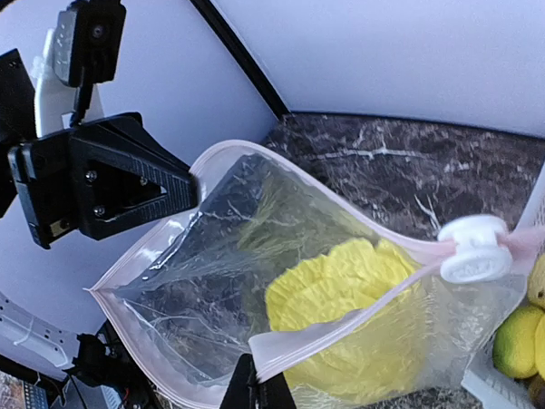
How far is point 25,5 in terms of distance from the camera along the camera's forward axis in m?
0.405

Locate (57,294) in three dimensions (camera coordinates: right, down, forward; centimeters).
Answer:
(-50.9, 21.4, 59.4)

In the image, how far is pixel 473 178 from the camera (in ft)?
1.359

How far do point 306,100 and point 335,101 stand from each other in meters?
0.096

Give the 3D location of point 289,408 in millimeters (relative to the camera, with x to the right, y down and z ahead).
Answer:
(5, 48, 62)

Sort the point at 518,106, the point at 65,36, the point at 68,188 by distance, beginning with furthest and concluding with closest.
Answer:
the point at 518,106 → the point at 68,188 → the point at 65,36

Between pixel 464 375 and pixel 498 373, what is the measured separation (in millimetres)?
74

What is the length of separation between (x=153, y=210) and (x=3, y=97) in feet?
0.475

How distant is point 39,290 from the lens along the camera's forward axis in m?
0.563

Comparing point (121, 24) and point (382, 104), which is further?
point (382, 104)

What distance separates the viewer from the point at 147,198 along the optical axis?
16.7 centimetres

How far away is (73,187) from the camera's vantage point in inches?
5.96

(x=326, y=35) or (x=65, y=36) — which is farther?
(x=326, y=35)

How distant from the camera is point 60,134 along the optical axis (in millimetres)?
137

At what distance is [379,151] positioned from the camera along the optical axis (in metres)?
0.557

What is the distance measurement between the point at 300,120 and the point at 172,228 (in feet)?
2.135

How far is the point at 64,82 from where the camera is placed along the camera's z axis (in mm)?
130

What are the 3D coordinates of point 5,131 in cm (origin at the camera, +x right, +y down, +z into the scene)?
(-19.0, -5.4, 16.0)

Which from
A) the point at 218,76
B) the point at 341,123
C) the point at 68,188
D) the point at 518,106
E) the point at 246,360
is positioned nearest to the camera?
the point at 246,360

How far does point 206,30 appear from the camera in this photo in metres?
0.695

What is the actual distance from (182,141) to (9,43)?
0.480m

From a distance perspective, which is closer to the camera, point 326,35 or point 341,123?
point 326,35

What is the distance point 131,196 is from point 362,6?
504mm
